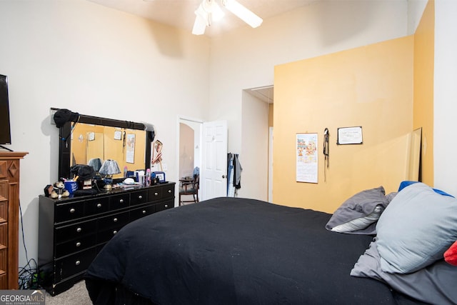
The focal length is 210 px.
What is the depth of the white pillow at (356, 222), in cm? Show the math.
Edges: (330, 230), (382, 207)
True size ≈ 37.1 cm
Apparent size = √((382 - 330)² + (230 - 207)²) = 57 px
Depth = focal length × true size / apparent size = 210 × 37.1 / 57 = 136.7 cm
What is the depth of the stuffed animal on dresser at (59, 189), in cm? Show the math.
Edges: (48, 193), (69, 193)
True size ≈ 22.0 cm
Apparent size = 69 - 48 = 21 px
Depth = focal length × true size / apparent size = 210 × 22.0 / 21 = 220.0 cm
